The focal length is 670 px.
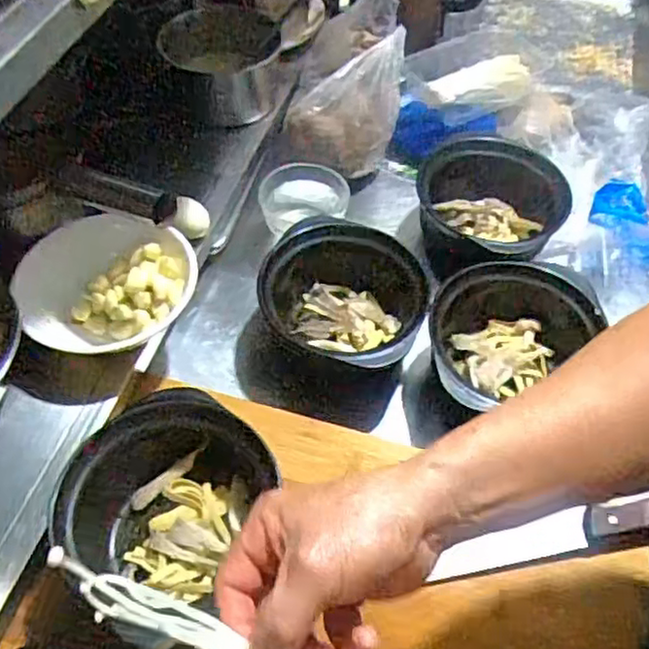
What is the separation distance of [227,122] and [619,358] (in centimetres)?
58.4

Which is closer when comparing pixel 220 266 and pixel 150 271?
pixel 150 271

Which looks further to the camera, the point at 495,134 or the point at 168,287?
the point at 495,134

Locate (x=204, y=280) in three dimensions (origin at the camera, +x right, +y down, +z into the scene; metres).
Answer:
(-0.134, -0.049, 0.754)

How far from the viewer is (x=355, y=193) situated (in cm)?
85.9

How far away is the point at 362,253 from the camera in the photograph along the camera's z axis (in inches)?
27.76

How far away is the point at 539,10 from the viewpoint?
111.4cm

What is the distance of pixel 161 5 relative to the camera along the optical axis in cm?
75.0

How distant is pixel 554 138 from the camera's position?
0.849 meters

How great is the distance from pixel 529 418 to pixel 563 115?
0.638 metres

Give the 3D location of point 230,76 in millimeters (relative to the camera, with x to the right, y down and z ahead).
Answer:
(-113, -298, 812)

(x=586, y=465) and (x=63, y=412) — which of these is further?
(x=63, y=412)

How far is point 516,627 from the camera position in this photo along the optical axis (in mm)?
539

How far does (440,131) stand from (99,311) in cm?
48.4

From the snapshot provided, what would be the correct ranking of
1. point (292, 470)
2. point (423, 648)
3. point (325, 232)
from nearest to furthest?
point (423, 648) < point (292, 470) < point (325, 232)

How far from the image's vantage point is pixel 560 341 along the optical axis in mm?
699

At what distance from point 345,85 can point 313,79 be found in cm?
13.4

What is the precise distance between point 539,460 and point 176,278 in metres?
0.396

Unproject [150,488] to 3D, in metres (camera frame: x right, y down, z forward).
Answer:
(-0.148, 0.139, 0.570)

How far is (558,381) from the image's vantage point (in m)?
0.394

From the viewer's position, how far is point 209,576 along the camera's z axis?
0.532 metres

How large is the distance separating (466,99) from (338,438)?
0.486m

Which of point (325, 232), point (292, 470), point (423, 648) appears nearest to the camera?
point (423, 648)
